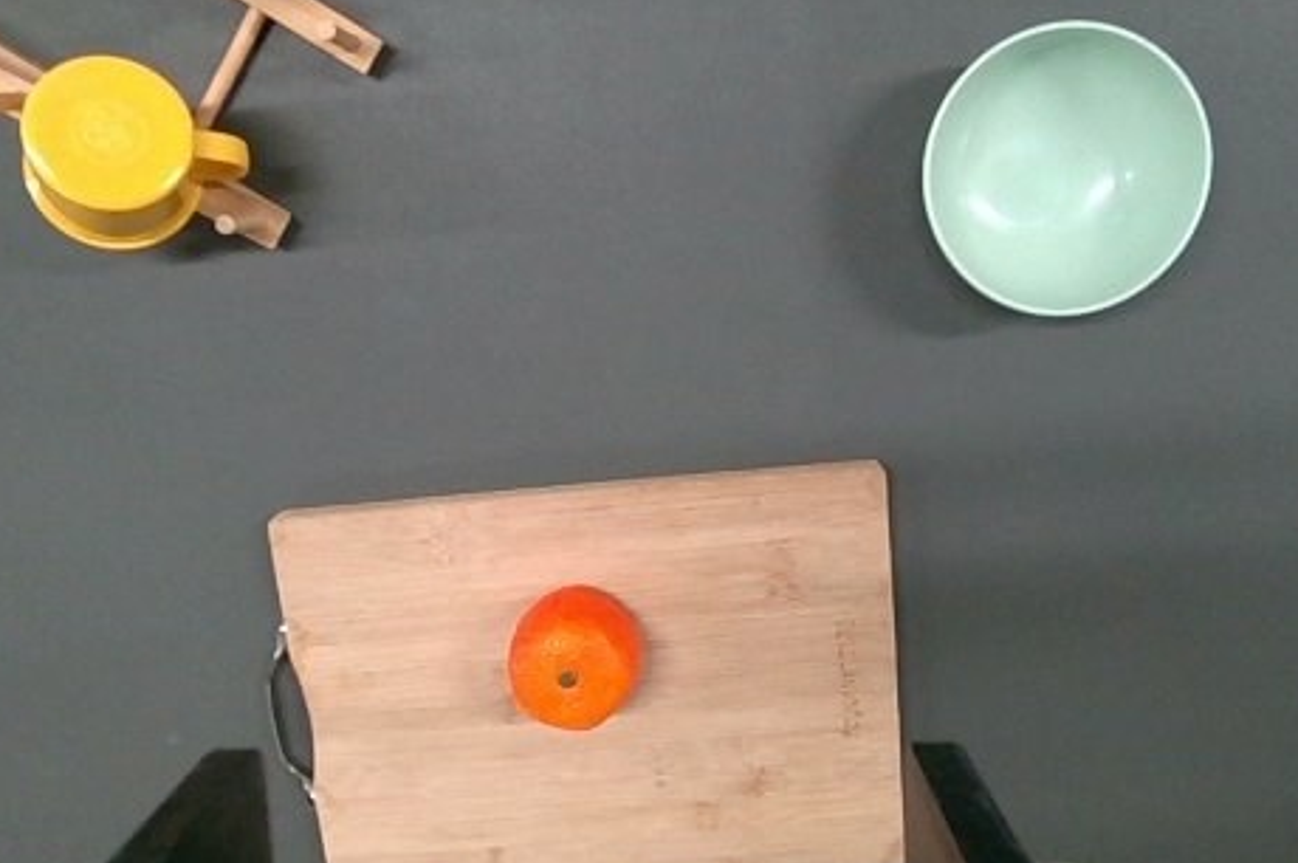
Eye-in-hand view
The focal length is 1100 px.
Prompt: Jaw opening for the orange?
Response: 2.6 inches

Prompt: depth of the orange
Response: 21.3 inches

